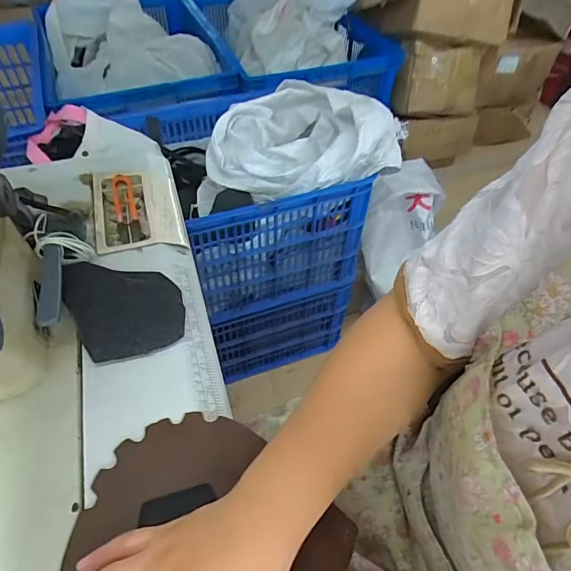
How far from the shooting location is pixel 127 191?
56.0 centimetres

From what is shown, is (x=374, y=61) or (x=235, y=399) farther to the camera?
(x=374, y=61)

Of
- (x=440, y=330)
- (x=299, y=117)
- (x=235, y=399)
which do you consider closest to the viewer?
(x=440, y=330)

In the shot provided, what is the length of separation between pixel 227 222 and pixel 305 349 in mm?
524

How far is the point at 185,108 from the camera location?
3.110ft

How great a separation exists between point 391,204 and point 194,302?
694 millimetres

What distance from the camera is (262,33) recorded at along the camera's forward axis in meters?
1.429

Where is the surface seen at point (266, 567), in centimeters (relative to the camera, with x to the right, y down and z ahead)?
(-1.2, 17.7, 27.6)

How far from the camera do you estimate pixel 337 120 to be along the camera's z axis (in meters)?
0.847

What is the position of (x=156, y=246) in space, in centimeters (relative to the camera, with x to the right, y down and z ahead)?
(-14.8, -4.5, 49.9)

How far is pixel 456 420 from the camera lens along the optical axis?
0.968 feet

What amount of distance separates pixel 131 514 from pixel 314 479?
0.140 m

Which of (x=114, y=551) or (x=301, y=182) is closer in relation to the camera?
(x=114, y=551)

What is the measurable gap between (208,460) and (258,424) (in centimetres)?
16.6

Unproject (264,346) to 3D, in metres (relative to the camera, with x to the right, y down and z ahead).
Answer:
(-0.053, 0.152, 1.092)

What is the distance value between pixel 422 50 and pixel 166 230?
1.278m

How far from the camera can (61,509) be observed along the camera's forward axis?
32.7 cm

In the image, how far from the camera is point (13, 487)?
1.096 feet

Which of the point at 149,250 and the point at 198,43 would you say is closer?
the point at 149,250

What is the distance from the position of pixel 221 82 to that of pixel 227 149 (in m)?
0.516

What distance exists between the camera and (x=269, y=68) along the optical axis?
145.0cm

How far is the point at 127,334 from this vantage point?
414mm

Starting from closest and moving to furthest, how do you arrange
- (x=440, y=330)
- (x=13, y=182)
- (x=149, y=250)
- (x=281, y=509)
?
1. (x=281, y=509)
2. (x=440, y=330)
3. (x=149, y=250)
4. (x=13, y=182)
